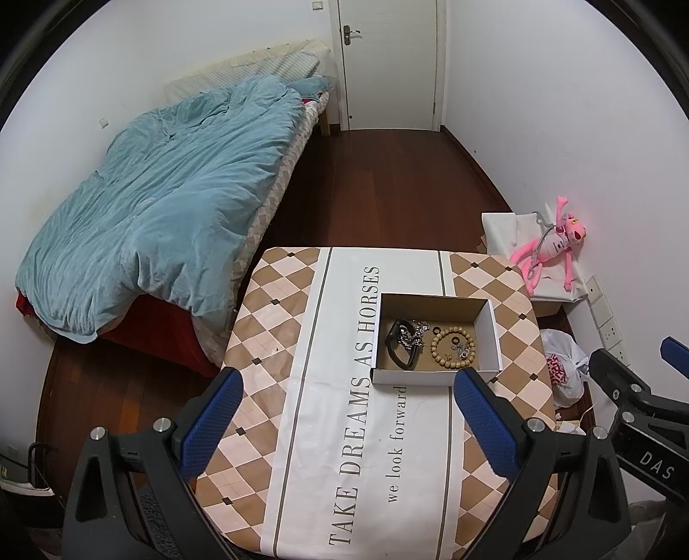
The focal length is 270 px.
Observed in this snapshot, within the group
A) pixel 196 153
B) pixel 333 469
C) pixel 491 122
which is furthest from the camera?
pixel 491 122

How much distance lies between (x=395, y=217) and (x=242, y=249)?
94.1 cm

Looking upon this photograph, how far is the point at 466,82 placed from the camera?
1288 mm

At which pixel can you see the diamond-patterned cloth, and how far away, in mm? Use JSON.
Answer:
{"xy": [276, 302], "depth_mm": 479}

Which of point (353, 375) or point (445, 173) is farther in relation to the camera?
point (445, 173)

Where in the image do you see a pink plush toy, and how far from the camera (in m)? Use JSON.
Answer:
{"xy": [556, 241], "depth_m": 0.720}

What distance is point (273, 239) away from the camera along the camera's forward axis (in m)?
1.262

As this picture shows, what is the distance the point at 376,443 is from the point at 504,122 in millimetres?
1566

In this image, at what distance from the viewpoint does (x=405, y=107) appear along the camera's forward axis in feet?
6.214

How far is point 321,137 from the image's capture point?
2051 mm

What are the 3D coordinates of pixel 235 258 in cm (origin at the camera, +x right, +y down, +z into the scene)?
(-23.8, -7.3, 52.8)

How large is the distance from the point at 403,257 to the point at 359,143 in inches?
71.03

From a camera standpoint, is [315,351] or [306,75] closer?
[315,351]

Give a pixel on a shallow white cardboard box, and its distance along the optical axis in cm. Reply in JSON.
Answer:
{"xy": [491, 332], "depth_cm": 34.6}

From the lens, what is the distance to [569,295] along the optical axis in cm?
71.1

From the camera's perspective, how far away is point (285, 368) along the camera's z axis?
0.400 m

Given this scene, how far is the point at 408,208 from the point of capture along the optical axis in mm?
1345

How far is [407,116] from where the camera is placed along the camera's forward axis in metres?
1.971

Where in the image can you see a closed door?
(388, 60)

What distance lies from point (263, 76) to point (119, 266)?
1666 mm

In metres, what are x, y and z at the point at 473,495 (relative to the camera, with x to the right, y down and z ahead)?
(0.180, 0.286, 0.258)

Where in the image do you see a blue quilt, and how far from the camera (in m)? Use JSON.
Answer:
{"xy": [164, 206], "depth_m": 0.431}

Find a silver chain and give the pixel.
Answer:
(414, 338)
